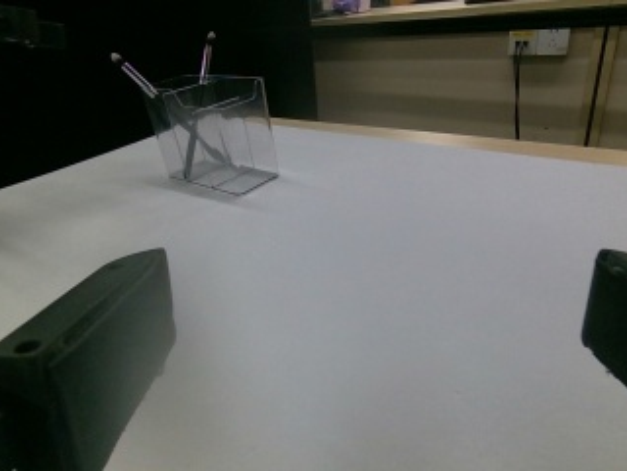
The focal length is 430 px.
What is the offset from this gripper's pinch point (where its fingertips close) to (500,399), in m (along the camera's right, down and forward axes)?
(0.067, 0.066, 0.070)

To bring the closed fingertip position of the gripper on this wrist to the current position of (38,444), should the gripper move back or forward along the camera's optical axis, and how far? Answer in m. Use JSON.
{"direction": "back", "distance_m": 0.054}

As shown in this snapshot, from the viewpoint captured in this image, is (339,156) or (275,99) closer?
(339,156)

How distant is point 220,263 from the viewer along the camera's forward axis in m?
0.317

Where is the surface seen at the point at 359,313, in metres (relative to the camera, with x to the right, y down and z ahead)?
(0.027, 0.045, 0.247)

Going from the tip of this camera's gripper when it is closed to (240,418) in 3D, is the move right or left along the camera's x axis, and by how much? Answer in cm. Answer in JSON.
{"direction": "left", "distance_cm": 4.9}

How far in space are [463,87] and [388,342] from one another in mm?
1452

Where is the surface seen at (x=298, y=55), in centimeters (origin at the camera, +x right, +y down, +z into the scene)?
(-4.6, -58.5, 138.8)

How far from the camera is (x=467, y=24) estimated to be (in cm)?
106.0

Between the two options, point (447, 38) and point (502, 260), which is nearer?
point (502, 260)

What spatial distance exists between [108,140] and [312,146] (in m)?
0.628

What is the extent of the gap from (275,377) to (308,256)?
0.364ft

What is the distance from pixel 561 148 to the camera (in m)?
0.470

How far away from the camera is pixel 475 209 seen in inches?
13.04

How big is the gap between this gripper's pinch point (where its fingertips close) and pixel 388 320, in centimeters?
13.4

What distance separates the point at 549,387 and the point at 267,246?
21.0cm

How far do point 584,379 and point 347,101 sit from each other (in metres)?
1.690

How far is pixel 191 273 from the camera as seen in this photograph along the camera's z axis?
31.1cm

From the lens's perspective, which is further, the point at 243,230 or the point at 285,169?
the point at 285,169

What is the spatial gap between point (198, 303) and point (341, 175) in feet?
0.695

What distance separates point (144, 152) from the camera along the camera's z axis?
60.3 cm

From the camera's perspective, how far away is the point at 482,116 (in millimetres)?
1471

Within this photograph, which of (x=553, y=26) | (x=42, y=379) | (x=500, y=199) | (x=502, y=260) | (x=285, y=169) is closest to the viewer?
(x=42, y=379)

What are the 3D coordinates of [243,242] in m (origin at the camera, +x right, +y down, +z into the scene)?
(-0.054, 0.005, 0.340)

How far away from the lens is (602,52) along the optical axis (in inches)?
47.07

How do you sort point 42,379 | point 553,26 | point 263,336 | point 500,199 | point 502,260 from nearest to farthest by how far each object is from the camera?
point 42,379 < point 263,336 < point 502,260 < point 500,199 < point 553,26

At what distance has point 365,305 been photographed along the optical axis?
252mm
